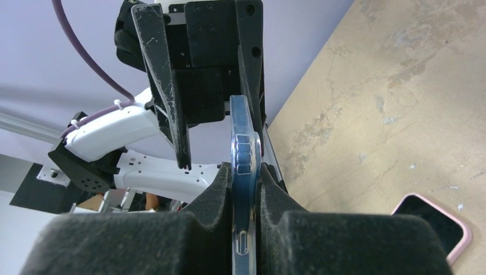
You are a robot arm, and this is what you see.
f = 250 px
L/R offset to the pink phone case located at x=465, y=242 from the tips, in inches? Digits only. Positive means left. -8.4
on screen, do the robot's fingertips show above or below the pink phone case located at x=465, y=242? above
